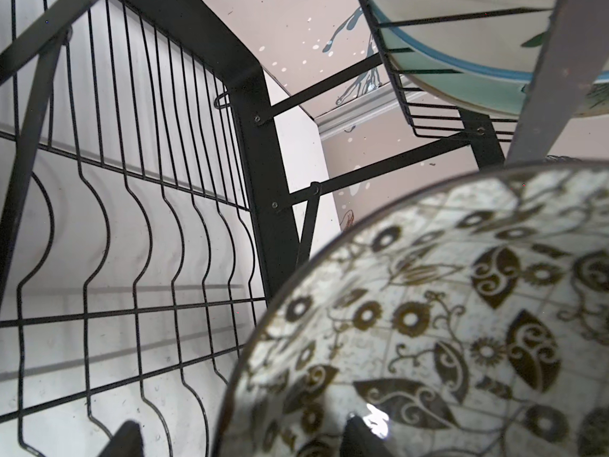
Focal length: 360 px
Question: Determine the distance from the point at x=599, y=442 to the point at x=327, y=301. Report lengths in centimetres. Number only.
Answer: 7

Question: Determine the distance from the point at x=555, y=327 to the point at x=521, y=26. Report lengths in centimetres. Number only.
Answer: 11

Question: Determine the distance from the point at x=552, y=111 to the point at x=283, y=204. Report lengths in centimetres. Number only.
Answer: 26

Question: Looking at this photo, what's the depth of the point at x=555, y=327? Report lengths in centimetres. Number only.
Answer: 10

